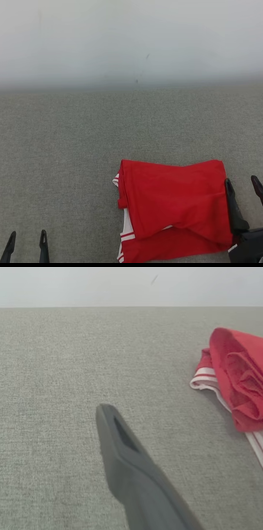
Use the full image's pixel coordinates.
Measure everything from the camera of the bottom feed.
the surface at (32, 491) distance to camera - 17 cm
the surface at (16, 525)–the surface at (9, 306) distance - 53 cm
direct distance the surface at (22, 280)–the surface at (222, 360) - 45 cm
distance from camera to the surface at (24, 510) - 17 cm
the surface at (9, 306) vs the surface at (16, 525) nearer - the surface at (16, 525)
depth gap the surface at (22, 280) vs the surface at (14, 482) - 38 cm
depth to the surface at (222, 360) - 28 cm
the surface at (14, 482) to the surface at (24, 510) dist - 2 cm
